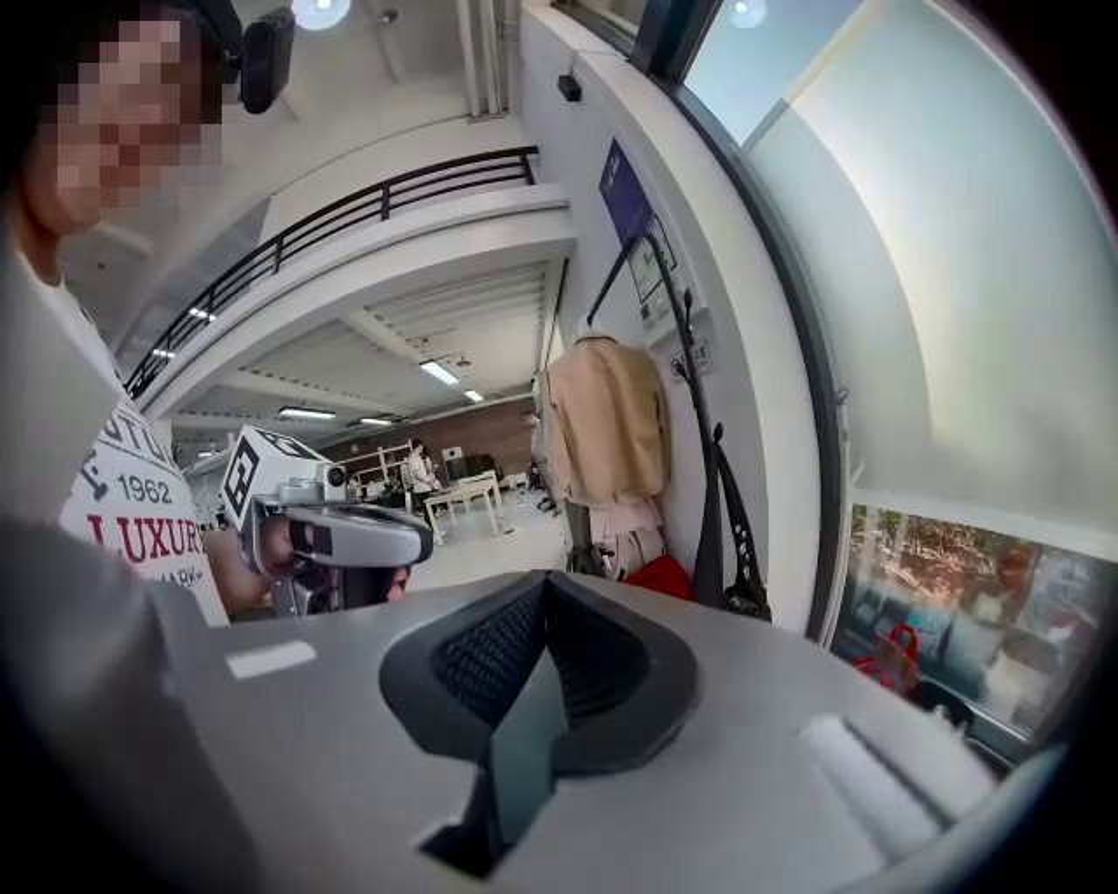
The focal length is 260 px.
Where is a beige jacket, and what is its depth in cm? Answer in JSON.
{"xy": [607, 407], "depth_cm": 115.5}
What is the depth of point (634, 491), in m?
1.208
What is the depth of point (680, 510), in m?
1.150
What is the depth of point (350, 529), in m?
0.144
